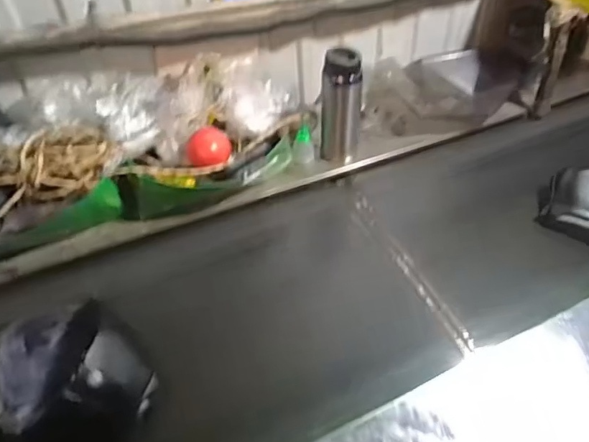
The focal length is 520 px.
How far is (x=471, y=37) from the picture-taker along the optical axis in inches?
49.46

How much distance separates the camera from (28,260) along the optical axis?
2.968 ft

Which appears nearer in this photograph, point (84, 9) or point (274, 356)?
point (84, 9)

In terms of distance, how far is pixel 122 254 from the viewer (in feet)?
3.442

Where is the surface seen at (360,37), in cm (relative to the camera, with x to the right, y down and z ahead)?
(14.7, -39.7, 113.1)

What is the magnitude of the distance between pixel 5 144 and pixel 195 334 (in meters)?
0.463

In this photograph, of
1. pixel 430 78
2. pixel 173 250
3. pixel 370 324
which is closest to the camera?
pixel 370 324

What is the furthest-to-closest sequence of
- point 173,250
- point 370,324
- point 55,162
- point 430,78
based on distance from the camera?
point 430,78 > point 173,250 > point 370,324 > point 55,162

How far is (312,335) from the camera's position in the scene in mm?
1021

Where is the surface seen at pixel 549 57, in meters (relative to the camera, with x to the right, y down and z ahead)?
(0.544, -0.347, 1.051)

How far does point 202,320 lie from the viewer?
1.058 meters

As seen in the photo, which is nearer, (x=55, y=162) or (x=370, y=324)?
(x=55, y=162)

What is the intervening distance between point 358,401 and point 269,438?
19.6 centimetres

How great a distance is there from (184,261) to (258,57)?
438mm

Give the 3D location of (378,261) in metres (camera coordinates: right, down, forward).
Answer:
(0.167, 0.080, 0.992)

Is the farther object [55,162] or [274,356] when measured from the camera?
[274,356]

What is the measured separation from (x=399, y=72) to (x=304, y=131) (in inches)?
10.17

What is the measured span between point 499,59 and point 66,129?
3.214ft

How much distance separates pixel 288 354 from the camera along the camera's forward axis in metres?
1.031

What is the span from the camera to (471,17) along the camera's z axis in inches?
46.20

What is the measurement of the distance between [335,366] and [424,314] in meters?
0.213

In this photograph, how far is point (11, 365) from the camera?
0.832 metres

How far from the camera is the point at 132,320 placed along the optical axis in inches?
40.94
